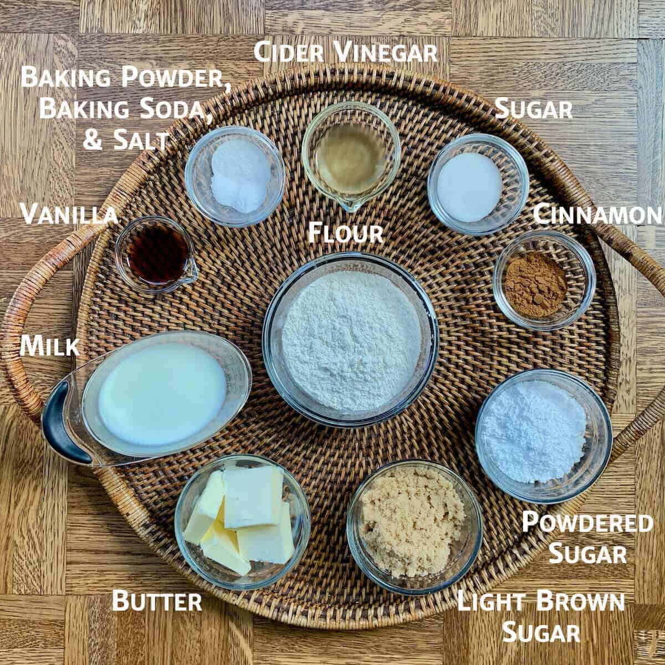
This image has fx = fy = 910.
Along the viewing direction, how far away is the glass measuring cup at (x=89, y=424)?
72.0 centimeters.
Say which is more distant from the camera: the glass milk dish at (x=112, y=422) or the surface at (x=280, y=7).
The surface at (x=280, y=7).
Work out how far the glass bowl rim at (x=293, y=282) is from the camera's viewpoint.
73.8 centimeters.
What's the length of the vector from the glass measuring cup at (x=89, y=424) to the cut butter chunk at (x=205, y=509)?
11.5 centimeters.
